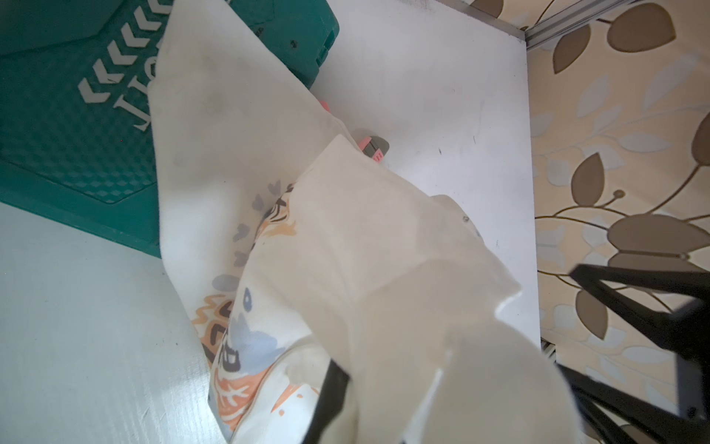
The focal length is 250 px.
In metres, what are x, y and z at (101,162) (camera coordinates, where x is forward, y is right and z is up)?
(0.145, -0.148, 0.032)

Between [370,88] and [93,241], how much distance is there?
0.994 ft

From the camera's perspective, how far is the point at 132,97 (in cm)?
15.1

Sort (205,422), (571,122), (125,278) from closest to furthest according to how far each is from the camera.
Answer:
(125,278) → (205,422) → (571,122)

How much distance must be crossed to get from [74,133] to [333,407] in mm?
192

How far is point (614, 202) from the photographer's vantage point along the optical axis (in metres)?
0.53

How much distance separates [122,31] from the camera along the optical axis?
148mm

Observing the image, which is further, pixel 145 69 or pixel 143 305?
pixel 143 305

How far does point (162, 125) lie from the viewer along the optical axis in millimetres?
161

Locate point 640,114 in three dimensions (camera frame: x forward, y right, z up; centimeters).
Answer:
(47.6, 55.3, 19.2)

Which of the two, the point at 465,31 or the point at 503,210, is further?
the point at 503,210

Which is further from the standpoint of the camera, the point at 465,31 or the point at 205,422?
the point at 465,31

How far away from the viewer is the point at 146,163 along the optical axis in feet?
0.51

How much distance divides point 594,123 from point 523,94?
0.16m

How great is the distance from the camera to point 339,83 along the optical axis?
0.29m

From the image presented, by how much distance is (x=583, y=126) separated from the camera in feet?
1.79

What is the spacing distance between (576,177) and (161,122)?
2.492ft

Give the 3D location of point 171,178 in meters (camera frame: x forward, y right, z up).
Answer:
(0.165, -0.122, 0.026)

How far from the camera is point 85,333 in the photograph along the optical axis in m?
0.18

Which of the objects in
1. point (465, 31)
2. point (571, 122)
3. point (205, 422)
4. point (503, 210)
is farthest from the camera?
point (571, 122)

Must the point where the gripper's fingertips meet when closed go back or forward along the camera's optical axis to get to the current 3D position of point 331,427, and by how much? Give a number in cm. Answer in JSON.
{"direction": "back", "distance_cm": 3.6}

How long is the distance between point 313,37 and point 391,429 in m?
0.25

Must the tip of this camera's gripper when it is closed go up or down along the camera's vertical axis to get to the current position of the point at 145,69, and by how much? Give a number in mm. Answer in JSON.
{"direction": "up", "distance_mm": 139}

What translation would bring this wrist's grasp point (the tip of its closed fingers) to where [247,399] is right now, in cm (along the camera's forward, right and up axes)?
(5.3, -6.4, -5.0)

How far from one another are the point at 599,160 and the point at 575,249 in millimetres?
195

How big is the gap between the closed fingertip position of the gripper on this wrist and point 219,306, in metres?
0.14

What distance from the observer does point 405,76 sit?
34.6 cm
